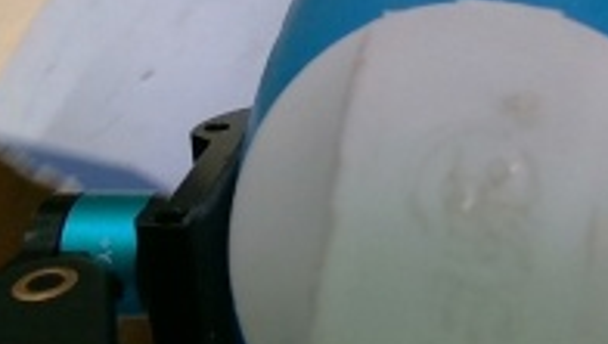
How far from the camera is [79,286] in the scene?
0.074 meters

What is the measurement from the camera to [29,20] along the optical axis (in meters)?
0.499

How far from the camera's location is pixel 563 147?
0.188ft

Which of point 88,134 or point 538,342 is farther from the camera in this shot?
point 88,134

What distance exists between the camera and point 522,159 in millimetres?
57

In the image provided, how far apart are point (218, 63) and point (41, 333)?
39.8 cm

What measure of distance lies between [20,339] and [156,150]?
1.306 ft

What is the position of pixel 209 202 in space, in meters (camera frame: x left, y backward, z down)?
(0.011, -0.085, 0.004)

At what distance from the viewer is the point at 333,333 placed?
59 millimetres

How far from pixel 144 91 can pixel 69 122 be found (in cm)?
5.5

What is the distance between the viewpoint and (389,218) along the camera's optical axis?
0.192 feet

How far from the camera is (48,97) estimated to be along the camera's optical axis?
1.566 ft

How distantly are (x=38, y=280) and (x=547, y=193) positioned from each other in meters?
0.054

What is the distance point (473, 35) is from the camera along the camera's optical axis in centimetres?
6.5

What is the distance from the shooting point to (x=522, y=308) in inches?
2.17

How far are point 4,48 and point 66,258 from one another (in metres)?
0.470

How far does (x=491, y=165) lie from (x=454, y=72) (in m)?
0.011

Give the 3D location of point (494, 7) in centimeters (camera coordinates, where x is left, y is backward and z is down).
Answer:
(-2.0, -6.8, -1.7)

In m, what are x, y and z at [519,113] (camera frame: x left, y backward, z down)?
(-0.020, -0.059, -0.005)

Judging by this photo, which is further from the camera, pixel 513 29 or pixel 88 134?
pixel 88 134

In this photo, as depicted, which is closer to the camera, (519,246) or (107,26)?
(519,246)
